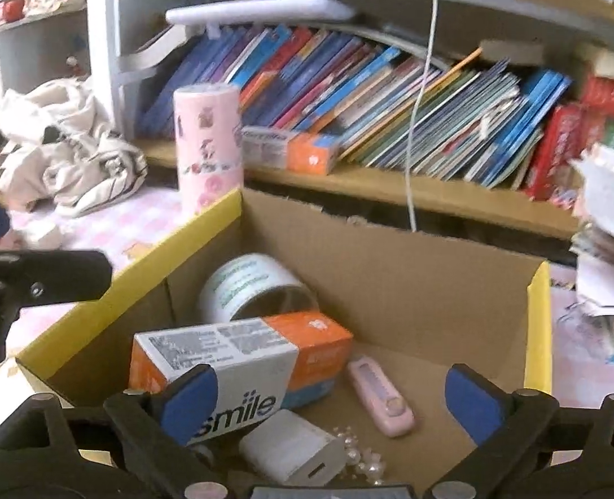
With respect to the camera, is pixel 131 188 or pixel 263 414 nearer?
pixel 263 414

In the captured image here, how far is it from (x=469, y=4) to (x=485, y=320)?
0.467 m

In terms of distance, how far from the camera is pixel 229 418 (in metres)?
0.228

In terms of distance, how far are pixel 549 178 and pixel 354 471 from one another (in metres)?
0.479

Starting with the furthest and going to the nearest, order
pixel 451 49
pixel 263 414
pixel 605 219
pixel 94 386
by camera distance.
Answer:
pixel 451 49 → pixel 605 219 → pixel 263 414 → pixel 94 386

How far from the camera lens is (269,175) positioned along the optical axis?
571 mm

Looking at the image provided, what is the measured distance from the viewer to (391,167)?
579mm

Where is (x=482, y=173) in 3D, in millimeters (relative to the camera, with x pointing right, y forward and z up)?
(245, 550, 110)

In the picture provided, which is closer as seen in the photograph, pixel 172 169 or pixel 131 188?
pixel 131 188

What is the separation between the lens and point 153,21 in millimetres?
630

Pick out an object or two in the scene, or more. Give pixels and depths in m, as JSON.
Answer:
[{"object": "pink clip", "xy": [381, 397], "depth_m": 0.282}, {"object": "white charger", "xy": [295, 445], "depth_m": 0.224}]

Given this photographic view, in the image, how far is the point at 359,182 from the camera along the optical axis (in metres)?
0.550

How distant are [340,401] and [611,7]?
1.605ft

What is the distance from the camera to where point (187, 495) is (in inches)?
2.13

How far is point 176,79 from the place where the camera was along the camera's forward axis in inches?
24.48

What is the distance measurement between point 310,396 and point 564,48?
610 millimetres

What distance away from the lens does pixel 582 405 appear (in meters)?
0.286

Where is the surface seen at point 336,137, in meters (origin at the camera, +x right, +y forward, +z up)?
(0.041, 0.587, 0.160)
